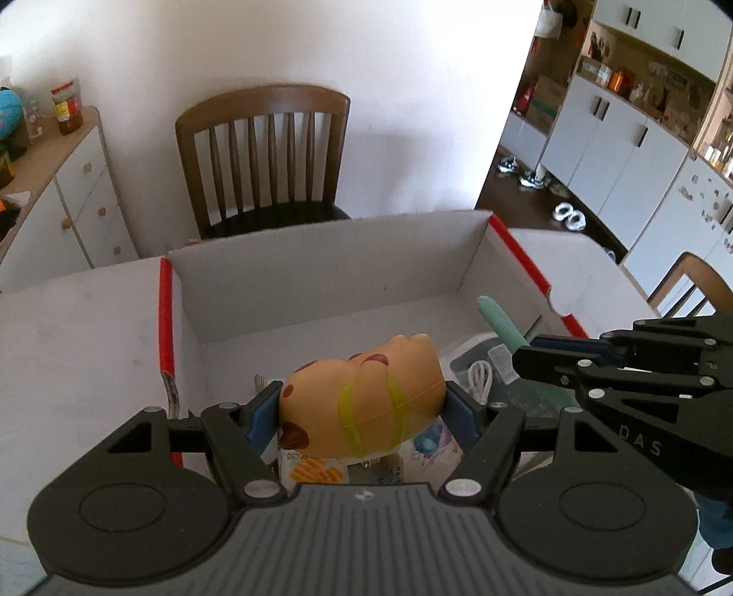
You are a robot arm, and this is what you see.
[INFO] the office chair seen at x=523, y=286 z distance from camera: not found
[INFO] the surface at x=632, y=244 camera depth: 161 centimeters
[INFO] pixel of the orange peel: not visible
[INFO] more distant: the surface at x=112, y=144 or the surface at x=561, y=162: the surface at x=561, y=162
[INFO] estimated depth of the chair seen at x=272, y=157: 87 centimeters
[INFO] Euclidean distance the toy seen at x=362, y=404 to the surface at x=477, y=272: 25 centimeters
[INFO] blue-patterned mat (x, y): can't see any blue-patterned mat
